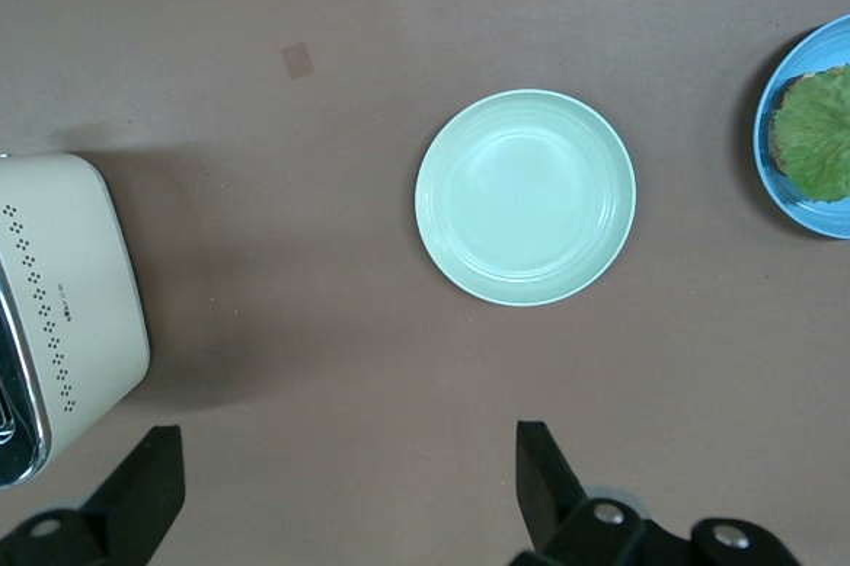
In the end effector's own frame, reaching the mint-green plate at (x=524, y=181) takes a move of 0.137 meters to the right, 0.069 meters up and 0.372 meters forward.
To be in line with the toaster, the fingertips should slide 0.252 meters to the left.
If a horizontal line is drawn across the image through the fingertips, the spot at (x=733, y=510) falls below it.
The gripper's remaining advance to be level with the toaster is 0.244 meters.
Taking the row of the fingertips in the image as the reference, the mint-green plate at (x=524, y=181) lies above it.
